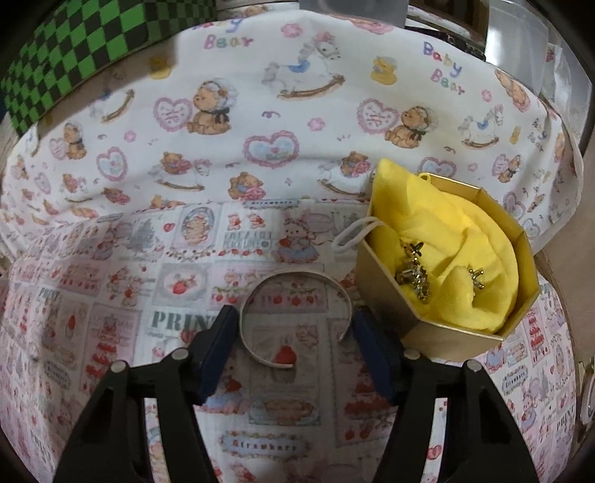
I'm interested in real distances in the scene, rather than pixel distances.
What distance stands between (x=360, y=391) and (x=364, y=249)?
0.242 ft

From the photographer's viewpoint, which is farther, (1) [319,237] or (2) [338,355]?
(1) [319,237]

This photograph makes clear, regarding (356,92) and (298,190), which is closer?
(356,92)

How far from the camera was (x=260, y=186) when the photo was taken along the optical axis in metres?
0.169

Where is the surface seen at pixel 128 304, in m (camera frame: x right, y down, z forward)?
(-0.118, 0.038, 0.126)

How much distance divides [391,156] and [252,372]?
0.168 meters

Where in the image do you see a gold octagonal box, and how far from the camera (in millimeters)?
[387, 301], 104 millimeters

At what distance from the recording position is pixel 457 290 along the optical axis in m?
0.074

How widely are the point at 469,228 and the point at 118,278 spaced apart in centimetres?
26.9

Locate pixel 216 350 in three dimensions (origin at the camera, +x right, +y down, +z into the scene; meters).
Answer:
(-0.031, 0.039, 0.080)

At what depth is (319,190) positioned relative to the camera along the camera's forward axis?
0.175 meters

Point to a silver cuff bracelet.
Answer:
[294, 316]

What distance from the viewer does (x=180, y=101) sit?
10.5cm

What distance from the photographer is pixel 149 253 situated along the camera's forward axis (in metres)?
0.152

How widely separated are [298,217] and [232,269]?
6.2 cm

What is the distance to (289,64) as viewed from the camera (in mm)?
95

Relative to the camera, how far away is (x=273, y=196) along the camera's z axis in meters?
0.178

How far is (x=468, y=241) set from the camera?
12.4 cm

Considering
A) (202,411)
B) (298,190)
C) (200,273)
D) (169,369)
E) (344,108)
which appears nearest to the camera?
(169,369)
